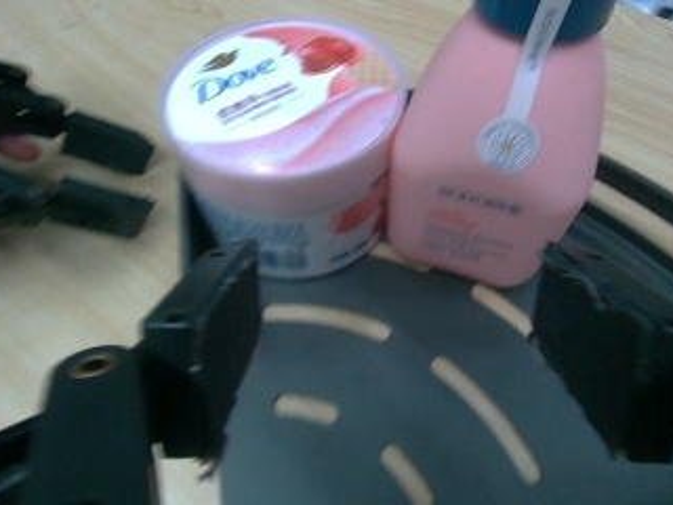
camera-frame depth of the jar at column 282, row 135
16.3 centimeters
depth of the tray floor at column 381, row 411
17.8 centimeters
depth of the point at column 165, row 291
21.3 centimeters
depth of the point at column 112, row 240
22.9 centimeters
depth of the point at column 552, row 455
16.6 centimeters
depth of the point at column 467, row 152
14.2 centimeters
